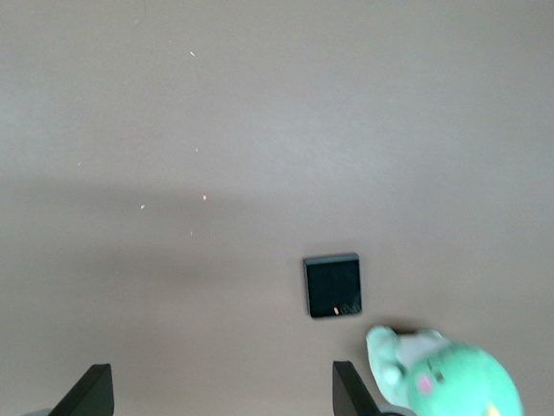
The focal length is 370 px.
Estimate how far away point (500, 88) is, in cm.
46.4
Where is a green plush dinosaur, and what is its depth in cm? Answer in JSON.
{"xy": [450, 381], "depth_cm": 35.8}
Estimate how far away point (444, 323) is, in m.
0.517
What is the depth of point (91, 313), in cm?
52.1
